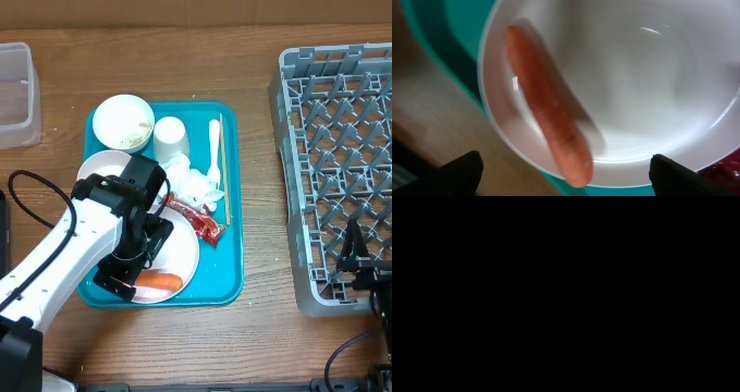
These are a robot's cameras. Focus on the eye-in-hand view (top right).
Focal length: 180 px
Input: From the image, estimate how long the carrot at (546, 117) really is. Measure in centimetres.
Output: roughly 12.9 cm
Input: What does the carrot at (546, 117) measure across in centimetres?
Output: roughly 2.2 cm
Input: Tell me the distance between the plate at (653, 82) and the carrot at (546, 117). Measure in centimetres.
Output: roughly 8.0 cm
